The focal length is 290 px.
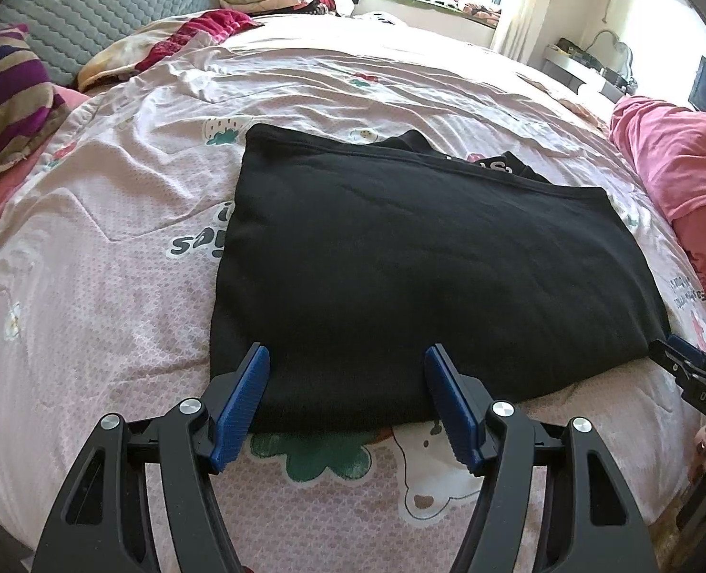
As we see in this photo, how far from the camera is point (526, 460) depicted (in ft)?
0.175

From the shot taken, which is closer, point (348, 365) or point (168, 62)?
point (348, 365)

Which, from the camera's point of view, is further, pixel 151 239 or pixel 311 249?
pixel 151 239

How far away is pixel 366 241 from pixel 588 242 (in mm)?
217

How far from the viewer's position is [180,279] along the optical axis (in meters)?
0.152

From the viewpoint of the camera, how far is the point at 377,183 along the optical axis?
0.633 ft

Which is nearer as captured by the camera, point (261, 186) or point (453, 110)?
point (261, 186)

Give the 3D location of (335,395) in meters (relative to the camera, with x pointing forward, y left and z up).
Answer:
(0.116, 0.007, -0.045)

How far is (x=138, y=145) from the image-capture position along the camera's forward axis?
0.225 meters

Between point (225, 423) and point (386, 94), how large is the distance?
44.7 centimetres

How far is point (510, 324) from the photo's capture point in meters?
0.139

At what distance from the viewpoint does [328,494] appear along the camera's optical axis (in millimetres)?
102

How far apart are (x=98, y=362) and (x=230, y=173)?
17.5 centimetres

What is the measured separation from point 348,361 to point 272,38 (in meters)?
0.893

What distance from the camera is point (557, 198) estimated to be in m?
0.259

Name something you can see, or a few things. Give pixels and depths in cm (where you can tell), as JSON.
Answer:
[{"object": "pink printed bedspread", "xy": [106, 260], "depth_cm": 15.4}, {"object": "striped pillow", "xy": [2, 104]}, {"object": "black garment", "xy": [408, 266], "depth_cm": 14.8}]

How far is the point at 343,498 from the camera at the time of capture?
10.2 centimetres

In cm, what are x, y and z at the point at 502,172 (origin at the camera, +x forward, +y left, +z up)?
(25.6, -15.3, 11.5)
